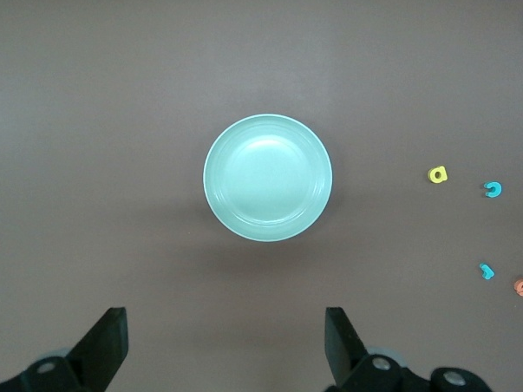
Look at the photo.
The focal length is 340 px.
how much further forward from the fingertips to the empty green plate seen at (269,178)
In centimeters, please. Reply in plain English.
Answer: About 37.3 centimeters.
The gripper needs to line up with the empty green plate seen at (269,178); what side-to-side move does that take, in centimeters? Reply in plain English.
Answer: 4.3 centimeters right, roughly.
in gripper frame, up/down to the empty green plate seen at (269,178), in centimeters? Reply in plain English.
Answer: Looks like 4.5 centimeters up.
